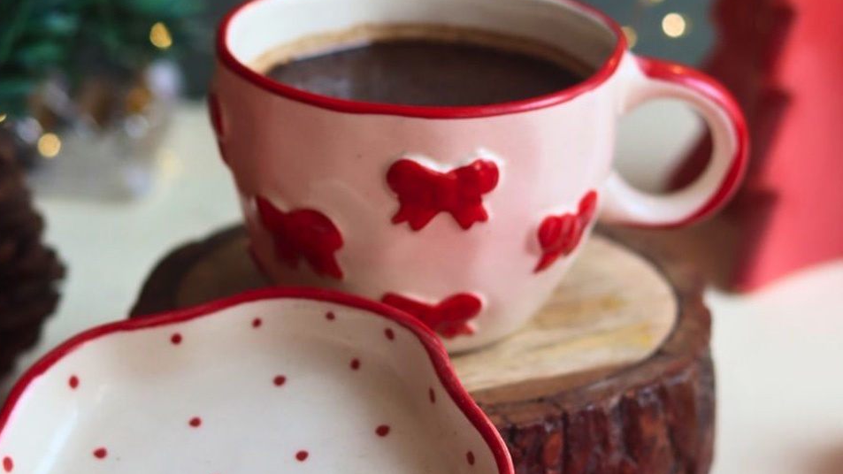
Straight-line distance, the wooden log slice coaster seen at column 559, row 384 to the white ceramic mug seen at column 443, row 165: 2.5in.
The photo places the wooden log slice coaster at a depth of 20.1in.
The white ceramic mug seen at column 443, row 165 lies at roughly 19.2in from the camera.
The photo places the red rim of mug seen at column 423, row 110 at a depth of 19.0in.
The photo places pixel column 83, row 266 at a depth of 25.1in.
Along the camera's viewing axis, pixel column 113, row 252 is 25.5in out.
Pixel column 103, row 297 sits 24.4in from the camera.
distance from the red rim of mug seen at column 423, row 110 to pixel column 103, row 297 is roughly 6.7in
